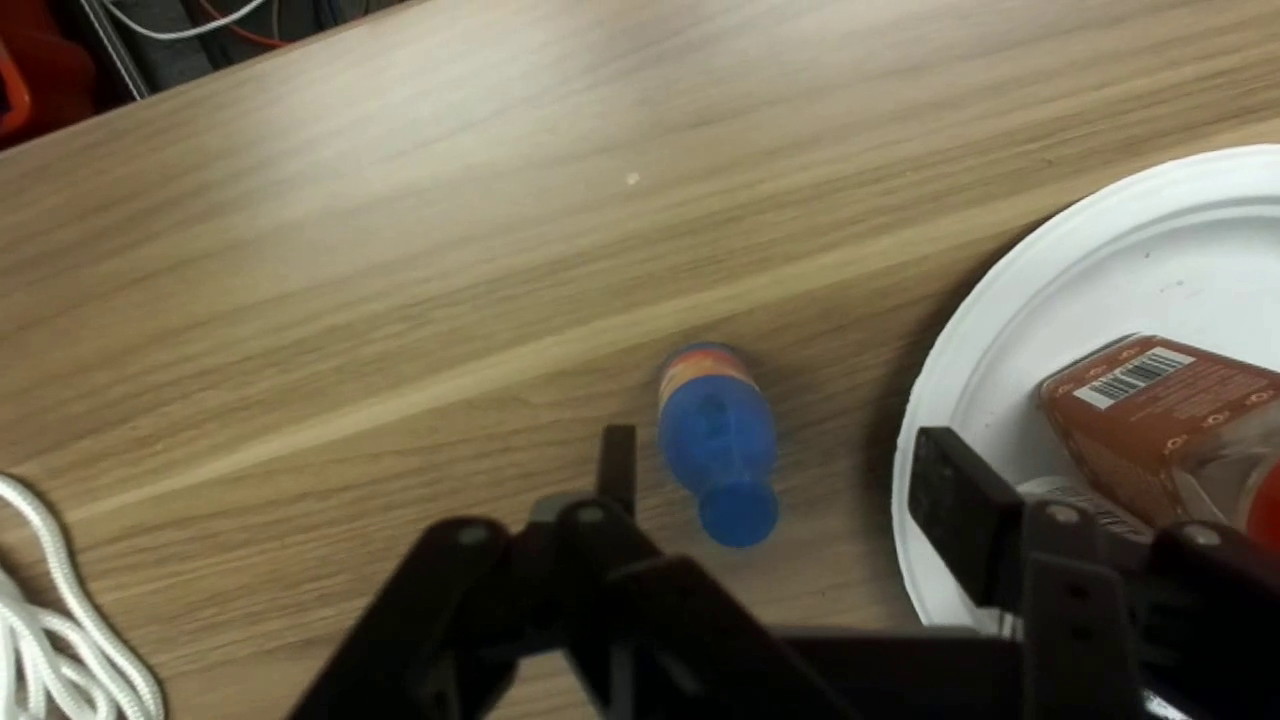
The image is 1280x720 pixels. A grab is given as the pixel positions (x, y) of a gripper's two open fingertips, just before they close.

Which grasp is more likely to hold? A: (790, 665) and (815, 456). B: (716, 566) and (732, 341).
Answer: B

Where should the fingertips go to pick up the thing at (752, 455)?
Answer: [[636, 445], [811, 453]]

